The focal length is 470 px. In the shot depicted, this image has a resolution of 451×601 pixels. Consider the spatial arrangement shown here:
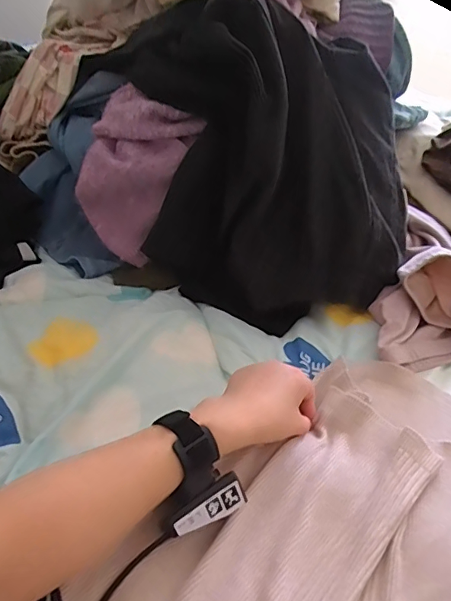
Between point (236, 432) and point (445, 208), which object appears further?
point (445, 208)

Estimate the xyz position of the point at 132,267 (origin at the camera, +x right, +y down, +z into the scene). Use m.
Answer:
(-0.141, -0.051, 0.715)

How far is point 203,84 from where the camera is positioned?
0.633m

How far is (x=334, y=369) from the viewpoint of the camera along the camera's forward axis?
0.552 metres

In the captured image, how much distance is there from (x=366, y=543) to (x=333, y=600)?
0.174ft

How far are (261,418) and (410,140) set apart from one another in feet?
2.386

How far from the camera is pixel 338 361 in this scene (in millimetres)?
562

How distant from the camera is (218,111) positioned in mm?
642

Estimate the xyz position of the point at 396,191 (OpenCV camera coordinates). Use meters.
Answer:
(0.254, -0.162, 0.688)

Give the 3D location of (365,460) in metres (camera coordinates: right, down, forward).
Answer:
(0.137, 0.156, 0.453)

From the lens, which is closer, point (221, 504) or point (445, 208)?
point (221, 504)

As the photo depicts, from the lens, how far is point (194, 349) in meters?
0.574

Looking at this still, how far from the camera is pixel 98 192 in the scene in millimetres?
670

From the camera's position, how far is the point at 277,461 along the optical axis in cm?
45.1

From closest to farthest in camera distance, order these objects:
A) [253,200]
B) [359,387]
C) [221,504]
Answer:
[221,504], [359,387], [253,200]

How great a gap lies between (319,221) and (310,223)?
0.44 inches

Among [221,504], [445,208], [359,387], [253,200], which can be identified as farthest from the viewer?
[445,208]

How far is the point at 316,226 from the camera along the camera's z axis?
2.029 ft

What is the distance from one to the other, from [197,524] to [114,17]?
78.9 cm

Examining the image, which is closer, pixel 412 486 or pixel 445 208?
pixel 412 486

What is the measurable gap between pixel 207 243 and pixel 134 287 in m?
0.128

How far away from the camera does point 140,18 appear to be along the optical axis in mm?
799

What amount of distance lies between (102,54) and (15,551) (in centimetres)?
72.9
